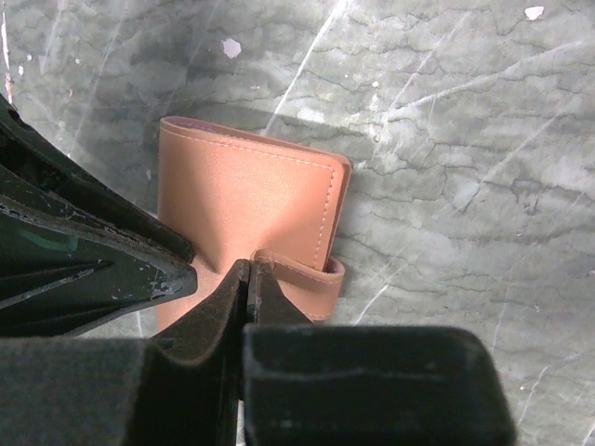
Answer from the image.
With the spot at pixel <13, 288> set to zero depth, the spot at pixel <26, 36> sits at 5.7 centimeters.
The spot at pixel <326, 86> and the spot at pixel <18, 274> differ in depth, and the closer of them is the spot at pixel <18, 274>.
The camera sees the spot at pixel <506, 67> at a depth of 12.8 centimeters.
